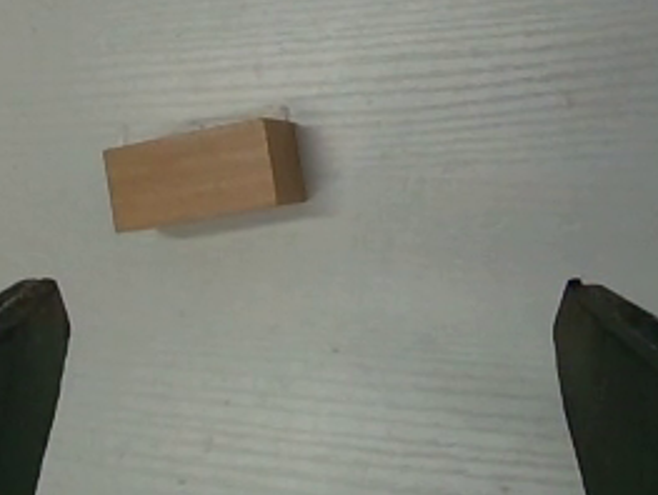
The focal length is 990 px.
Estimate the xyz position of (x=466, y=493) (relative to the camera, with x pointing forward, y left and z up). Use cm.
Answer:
(27.7, -3.8, -6.7)

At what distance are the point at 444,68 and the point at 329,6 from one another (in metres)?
0.04

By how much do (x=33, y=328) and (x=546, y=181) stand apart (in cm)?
16.6

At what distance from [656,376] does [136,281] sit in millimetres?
218

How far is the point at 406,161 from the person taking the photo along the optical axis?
27.5 centimetres

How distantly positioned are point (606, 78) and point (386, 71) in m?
0.06

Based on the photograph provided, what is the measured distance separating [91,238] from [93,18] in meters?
0.07

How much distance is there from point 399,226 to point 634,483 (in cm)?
16.6

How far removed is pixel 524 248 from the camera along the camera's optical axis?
0.27 metres

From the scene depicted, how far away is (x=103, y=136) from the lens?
0.990 feet

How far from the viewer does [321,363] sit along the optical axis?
28.6cm

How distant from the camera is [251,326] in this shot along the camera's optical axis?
292mm

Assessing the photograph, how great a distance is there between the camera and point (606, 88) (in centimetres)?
25.8

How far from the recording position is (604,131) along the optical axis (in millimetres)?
259

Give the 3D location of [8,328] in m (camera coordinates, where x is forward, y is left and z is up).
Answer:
(0.123, 0.040, -0.010)

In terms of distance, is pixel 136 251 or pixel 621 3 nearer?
pixel 621 3

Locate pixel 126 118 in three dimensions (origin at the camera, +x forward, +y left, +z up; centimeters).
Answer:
(29.9, 6.2, 4.0)

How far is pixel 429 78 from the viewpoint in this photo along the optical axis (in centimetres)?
27.2

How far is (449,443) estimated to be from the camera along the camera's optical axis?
0.28 meters
